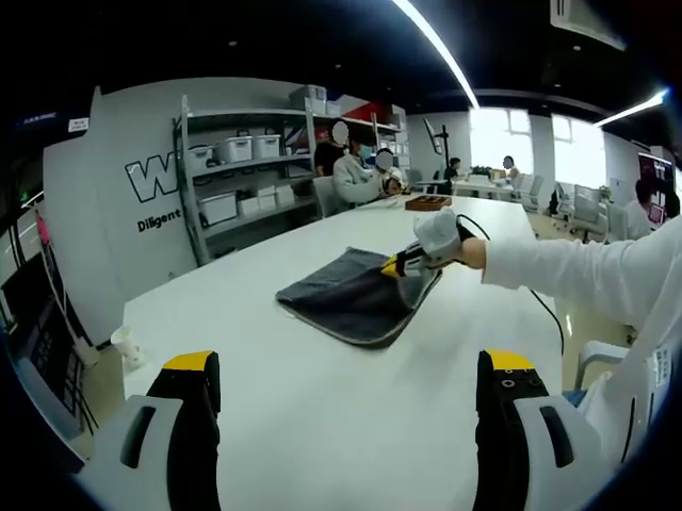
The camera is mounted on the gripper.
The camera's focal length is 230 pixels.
How far does the spot at [301, 233] lie from the point of view of this shot? Round it.
The camera is 1.1 m from the spot at [301, 233].
does the spot at [221, 128] exceed 3 m in distance from the camera
no
camera to the spot at [499, 307] distance pls
Round it.
The camera is 0.4 m from the spot at [499, 307].
the spot at [280, 144] further than 5 m from cam
no
